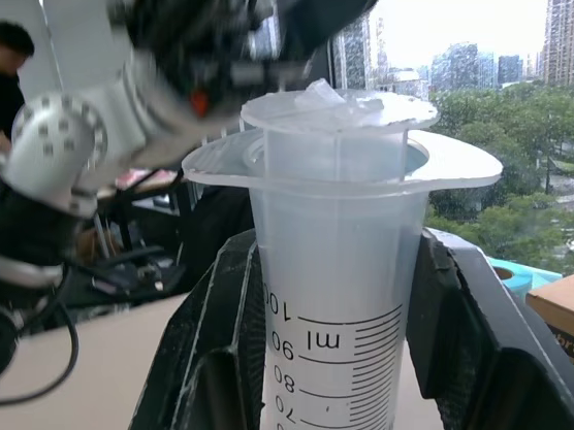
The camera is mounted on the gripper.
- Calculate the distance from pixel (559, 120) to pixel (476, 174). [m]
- 1.030 metres
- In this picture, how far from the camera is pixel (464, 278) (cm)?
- 6.9 centimetres
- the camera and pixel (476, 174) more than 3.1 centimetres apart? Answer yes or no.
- yes
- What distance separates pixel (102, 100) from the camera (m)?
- 0.237 metres
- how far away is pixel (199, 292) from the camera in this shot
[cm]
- 7.1 centimetres
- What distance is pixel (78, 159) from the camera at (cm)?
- 24.0 centimetres
